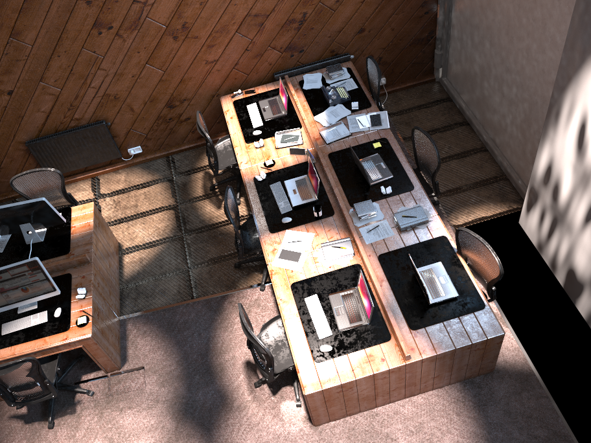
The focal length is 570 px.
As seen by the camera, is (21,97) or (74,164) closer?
(21,97)

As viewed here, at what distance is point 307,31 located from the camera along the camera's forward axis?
23.1ft

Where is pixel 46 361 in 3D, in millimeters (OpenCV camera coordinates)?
(-2381, 1345, 5481)

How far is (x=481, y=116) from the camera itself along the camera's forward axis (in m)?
7.13

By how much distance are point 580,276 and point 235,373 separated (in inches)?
132

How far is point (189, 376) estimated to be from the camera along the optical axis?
5.68 meters

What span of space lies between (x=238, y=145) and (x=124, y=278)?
2023 mm

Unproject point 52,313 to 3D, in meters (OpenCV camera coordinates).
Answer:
(-2.32, 0.88, 5.48)

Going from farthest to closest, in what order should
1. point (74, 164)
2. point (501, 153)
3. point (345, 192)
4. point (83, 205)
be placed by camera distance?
point (74, 164), point (501, 153), point (83, 205), point (345, 192)

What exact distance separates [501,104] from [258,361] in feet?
13.0

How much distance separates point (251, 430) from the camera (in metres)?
5.25

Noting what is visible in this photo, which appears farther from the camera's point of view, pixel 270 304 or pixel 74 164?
pixel 74 164

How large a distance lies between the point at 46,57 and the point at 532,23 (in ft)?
16.8

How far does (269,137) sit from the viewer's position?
6650 millimetres

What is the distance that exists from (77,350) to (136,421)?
1125mm

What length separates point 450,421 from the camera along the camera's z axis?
16.6ft

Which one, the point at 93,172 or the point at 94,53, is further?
the point at 93,172

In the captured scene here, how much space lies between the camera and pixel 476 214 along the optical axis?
6.47m

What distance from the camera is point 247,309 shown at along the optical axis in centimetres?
608

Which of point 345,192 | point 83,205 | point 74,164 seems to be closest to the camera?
point 345,192

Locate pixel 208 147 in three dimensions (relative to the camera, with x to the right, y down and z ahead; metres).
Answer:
(-0.99, -0.84, 6.61)

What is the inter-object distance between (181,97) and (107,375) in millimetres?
3486

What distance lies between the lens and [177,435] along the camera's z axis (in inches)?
209
